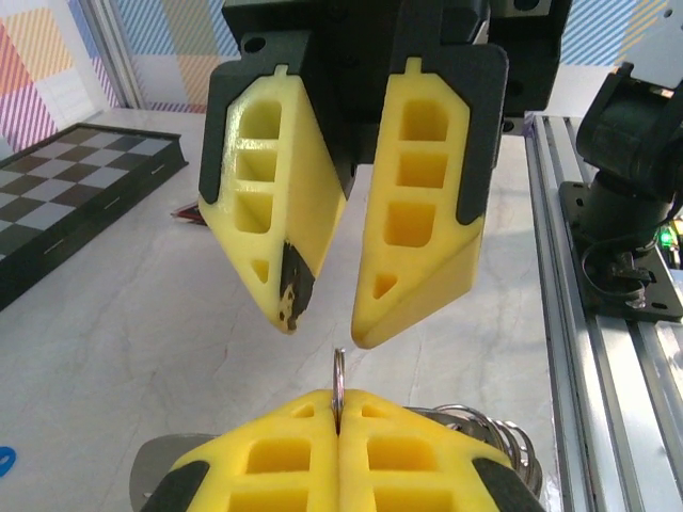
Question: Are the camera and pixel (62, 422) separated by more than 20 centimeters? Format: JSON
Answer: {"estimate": true}

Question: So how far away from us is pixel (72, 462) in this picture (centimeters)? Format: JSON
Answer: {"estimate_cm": 26.3}

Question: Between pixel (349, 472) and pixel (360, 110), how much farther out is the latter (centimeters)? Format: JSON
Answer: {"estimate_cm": 7.9}

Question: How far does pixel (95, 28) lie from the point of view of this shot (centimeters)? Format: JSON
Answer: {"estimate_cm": 72.5}

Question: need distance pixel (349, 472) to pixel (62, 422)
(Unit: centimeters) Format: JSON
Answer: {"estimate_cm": 30.4}

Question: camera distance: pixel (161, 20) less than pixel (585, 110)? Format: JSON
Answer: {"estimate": false}

